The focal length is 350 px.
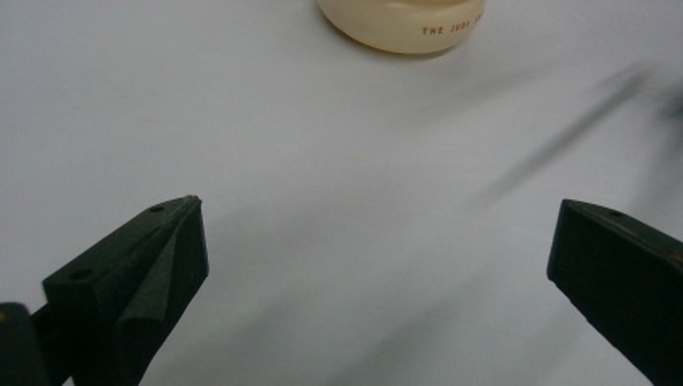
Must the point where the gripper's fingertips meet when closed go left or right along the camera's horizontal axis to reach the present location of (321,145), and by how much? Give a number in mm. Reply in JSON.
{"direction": "left", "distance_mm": 19}

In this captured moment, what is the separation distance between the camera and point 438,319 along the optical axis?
12.1cm

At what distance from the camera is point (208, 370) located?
0.339ft

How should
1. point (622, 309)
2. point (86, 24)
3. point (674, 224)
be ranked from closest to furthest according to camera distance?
point (622, 309) < point (674, 224) < point (86, 24)

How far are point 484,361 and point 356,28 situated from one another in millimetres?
165

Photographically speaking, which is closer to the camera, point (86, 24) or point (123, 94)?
point (123, 94)

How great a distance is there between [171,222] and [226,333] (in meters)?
0.052

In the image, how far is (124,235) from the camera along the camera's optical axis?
0.224ft

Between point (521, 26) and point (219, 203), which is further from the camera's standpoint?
point (521, 26)

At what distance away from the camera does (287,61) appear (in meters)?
0.187

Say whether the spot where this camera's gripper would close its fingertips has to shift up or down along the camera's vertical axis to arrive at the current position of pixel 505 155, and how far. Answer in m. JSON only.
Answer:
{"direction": "up", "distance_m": 0.025}

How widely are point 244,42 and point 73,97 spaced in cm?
8.6

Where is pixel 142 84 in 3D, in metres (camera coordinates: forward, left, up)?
(0.164, 0.094, 0.051)

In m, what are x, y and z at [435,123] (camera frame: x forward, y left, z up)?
(0.175, -0.048, 0.035)

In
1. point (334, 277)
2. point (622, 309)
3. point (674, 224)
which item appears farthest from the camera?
point (674, 224)

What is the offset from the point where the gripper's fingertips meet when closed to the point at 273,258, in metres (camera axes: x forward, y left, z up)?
(0.013, 0.035, -0.017)

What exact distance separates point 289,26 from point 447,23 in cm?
8.9

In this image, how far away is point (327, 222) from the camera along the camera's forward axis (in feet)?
0.448

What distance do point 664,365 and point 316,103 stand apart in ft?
0.492

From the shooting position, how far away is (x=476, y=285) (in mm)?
130

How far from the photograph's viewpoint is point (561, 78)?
20.9 cm

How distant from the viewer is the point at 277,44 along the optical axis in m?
0.194

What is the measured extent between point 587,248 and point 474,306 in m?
0.056

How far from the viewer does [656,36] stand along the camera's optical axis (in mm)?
251

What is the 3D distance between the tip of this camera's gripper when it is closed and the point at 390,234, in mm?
28

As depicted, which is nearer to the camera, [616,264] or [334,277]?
[616,264]

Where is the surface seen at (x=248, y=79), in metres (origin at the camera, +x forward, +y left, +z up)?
(0.175, 0.046, 0.057)
